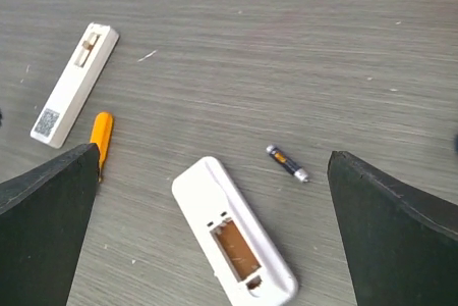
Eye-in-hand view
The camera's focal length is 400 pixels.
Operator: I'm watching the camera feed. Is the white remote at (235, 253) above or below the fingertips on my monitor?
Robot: below
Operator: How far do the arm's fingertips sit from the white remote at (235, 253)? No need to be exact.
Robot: 183 millimeters
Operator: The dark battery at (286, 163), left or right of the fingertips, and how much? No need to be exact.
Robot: 57 millimeters to the right
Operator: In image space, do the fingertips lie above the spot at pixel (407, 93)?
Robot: no
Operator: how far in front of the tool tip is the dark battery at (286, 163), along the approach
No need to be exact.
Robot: 93 millimeters
